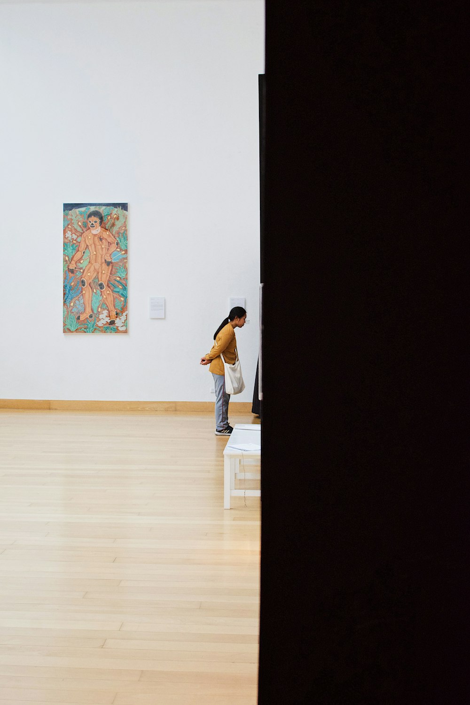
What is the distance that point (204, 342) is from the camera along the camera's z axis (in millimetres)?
8742

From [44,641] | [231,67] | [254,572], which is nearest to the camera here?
[44,641]

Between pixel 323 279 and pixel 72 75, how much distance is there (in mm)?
9297

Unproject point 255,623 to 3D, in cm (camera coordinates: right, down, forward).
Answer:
(9, 115, 254)

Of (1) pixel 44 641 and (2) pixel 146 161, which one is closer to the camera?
(1) pixel 44 641

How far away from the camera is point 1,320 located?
29.4 ft

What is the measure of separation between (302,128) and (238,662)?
81.4 inches

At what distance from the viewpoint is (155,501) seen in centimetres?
442

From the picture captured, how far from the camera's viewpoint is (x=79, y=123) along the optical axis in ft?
28.7

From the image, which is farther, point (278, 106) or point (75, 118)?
point (75, 118)

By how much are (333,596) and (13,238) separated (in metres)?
9.08

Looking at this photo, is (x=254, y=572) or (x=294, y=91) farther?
(x=254, y=572)

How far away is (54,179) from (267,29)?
883 centimetres

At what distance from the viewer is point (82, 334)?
349 inches

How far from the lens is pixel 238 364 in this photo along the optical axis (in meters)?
7.01

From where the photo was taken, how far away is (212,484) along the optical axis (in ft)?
15.9

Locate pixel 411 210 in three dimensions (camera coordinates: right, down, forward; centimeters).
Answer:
(21, -17, 71)

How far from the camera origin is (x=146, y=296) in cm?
878

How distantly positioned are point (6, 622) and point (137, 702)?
34.9 inches

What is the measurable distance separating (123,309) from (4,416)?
7.34 ft

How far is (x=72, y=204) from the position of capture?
8805mm

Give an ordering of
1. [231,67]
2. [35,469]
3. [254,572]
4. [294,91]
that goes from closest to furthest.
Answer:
[294,91] < [254,572] < [35,469] < [231,67]

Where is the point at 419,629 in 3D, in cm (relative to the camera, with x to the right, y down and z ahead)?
(23, 35, 75)
